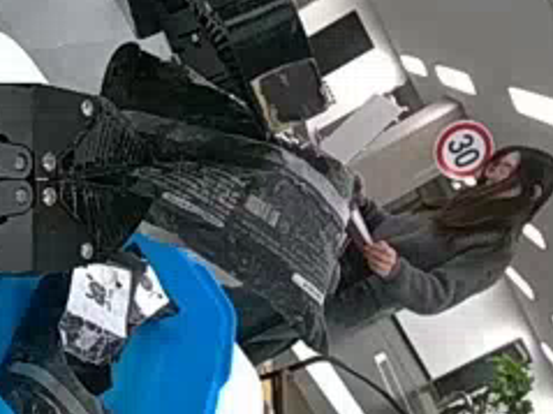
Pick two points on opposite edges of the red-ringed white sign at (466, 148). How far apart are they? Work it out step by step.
Physical span ≈ 44.4 cm
Opposite edges: (435, 159), (492, 139)
Span in the image = sqrt((492 - 435)^2 + (159 - 139)^2) = 60 px
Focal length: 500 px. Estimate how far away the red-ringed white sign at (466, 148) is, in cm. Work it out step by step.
Distance from the camera = focal length * physical span / span in the image = 500 * 44.4 / 60 = 370.0 cm
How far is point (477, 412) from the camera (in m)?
7.668
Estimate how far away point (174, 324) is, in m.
0.547
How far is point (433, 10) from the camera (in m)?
5.497
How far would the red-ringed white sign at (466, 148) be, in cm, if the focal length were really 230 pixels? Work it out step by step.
Distance from the camera = focal length * physical span / span in the image = 230 * 44.4 / 60 = 170.2 cm
